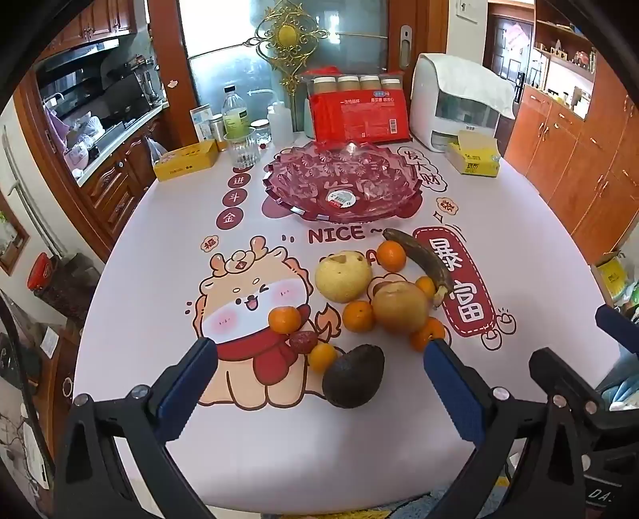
Query: Can you tell me whether pixel column 331, row 261 or pixel column 168, row 247 is closer to the camera?
A. pixel column 168, row 247
B. pixel column 331, row 261
Result: B
Query: Estimate depth: pixel column 344, row 387.
A. 875mm
B. 215mm
C. 548mm
D. 343mm
Result: B
Query: Can you tell how far pixel column 171, row 212 is from the camera?
A. 306mm
B. 735mm
C. 197mm
D. 474mm
Result: D
Query: Please compare pixel column 466, row 123 and pixel column 403, row 448 and say which is nearer to the camera.
A. pixel column 466, row 123
B. pixel column 403, row 448
Result: B
Query: How far is pixel column 440, row 191 from where the picture was taken?
A. 479mm
B. 940mm
Result: A
Query: How long would a straight line from pixel column 466, row 123 to pixel column 440, row 191 be?
A. 264mm
B. 481mm
Result: A
